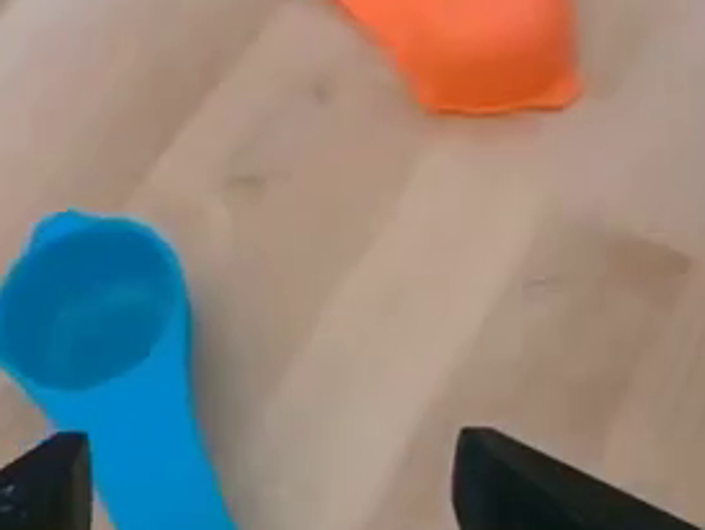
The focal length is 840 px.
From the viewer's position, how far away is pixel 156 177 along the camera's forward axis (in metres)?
0.327

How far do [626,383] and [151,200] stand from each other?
0.179 meters

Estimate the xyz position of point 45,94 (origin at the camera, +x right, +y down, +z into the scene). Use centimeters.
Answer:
(-13.6, -7.6, 35.9)

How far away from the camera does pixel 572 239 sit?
0.960 feet

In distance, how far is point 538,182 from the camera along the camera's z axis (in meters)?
0.307

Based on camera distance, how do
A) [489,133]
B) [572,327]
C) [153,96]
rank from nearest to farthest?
[572,327], [489,133], [153,96]

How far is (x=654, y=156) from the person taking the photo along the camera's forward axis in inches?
12.10

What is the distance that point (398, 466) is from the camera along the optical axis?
25.5cm

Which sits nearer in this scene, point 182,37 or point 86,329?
point 86,329

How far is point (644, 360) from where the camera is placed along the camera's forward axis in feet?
0.877

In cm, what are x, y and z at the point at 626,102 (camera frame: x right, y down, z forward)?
(9.3, -5.6, 32.1)

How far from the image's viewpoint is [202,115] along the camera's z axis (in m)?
0.342

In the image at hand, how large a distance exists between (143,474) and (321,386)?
6.9 centimetres

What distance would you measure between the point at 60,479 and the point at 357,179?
0.787 feet

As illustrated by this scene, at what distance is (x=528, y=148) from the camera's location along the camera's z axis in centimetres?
31.5

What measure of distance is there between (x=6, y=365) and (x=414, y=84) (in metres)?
0.183
